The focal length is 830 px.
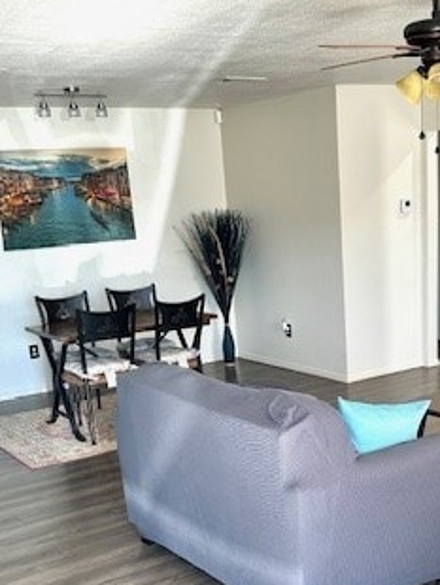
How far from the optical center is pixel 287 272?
7624 mm

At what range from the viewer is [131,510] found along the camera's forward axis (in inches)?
158

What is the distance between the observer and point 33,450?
5.72 metres

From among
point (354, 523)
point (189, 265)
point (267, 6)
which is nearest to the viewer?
point (354, 523)

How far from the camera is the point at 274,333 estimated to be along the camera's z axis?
794cm

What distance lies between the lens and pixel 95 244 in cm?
777

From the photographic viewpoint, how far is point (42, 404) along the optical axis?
279 inches

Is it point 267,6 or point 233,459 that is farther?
point 267,6

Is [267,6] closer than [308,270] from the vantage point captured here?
Yes

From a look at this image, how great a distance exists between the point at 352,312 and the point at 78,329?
7.74ft

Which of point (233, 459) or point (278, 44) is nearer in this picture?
point (233, 459)

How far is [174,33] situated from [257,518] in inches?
98.2

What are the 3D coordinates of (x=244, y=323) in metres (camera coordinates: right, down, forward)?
(0.25, 0.32, 8.40)

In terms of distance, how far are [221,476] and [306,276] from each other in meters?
4.43

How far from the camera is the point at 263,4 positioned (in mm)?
3720

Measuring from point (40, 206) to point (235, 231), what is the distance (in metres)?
1.76

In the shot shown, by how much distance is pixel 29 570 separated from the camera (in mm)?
3809

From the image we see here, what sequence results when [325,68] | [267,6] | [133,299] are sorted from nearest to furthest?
[267,6], [325,68], [133,299]

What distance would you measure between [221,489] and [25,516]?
1.83 metres

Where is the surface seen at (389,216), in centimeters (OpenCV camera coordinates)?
(145, -64, 706)

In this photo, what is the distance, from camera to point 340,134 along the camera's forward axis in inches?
266

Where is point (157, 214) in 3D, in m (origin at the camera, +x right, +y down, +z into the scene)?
(-0.57, -0.72, 8.06)

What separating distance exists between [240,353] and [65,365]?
2622 millimetres
